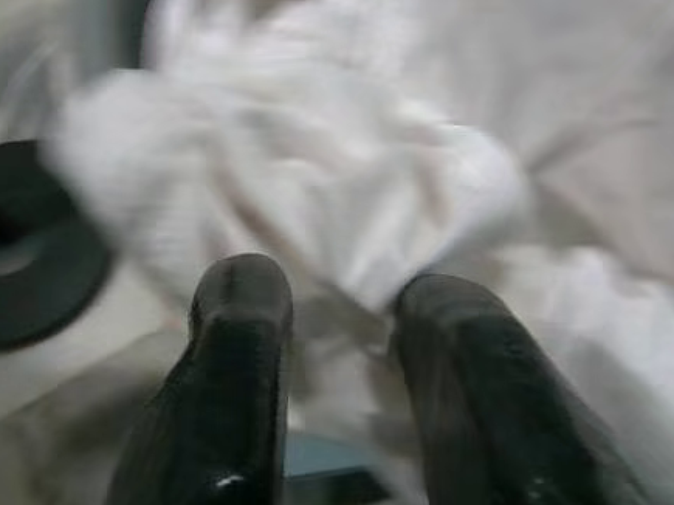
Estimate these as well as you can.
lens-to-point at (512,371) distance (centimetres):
6.8
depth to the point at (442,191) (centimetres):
11.3
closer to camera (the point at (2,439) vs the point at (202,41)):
point at (202,41)
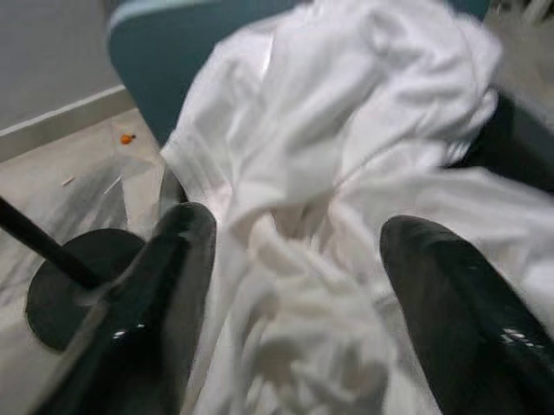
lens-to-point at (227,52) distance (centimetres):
28.5
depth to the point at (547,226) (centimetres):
16.1
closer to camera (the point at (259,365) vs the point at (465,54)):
point at (259,365)
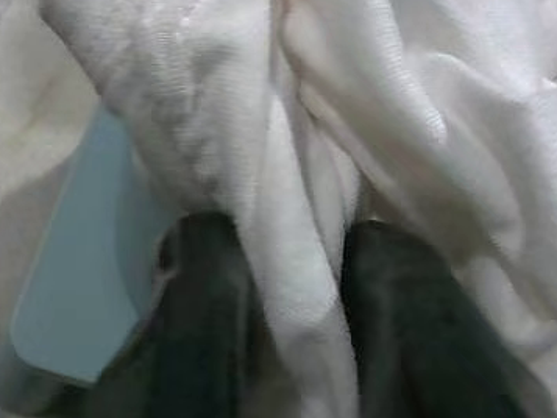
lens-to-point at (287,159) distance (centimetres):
8.2
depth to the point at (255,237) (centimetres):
7.9
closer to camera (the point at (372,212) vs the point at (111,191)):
point at (372,212)
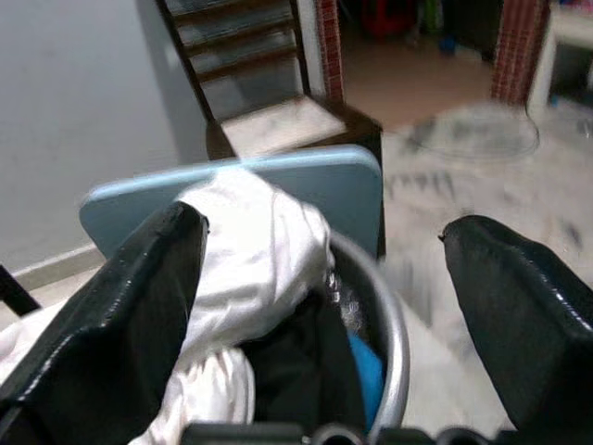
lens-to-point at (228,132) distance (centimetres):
103.5
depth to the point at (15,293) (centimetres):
68.6
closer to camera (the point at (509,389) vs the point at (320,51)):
point at (509,389)
